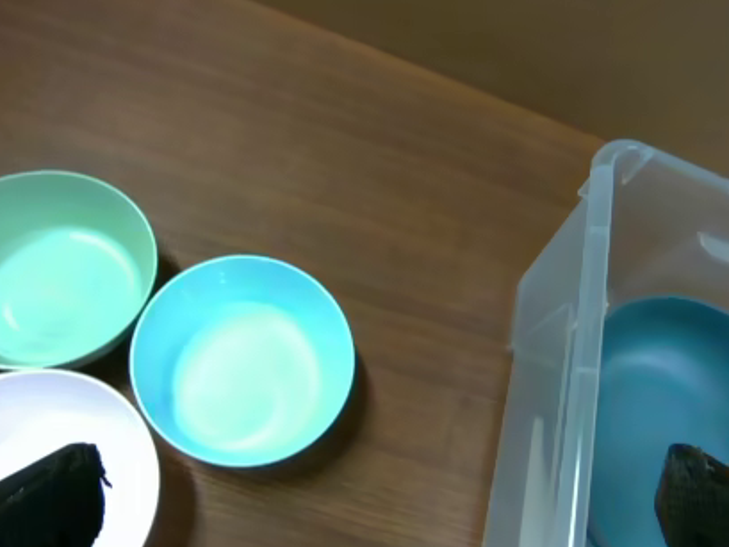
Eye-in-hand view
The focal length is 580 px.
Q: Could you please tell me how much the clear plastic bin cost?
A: I'm sorry, but the bin's price can't be told from this photo.
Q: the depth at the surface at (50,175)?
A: 34.6cm
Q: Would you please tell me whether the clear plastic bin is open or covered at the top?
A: The clear plastic bin is open at the top.
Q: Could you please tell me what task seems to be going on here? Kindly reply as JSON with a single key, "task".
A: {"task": "moving bowls between the table and a clear plastic bin"}
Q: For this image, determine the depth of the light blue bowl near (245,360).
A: 36.4cm
